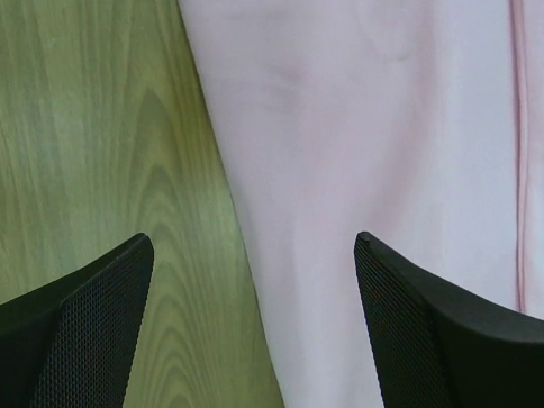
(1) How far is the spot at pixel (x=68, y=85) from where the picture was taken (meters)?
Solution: Close to 0.189 meters.
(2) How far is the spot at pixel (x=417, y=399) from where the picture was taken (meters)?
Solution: Its depth is about 0.092 meters.
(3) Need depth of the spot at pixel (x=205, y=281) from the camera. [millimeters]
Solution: I'd say 235 millimeters.
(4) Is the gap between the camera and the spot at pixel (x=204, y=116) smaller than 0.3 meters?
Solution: yes
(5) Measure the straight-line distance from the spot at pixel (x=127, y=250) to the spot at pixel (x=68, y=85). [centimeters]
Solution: I get 10.1 centimeters.
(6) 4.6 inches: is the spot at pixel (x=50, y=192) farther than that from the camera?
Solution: yes
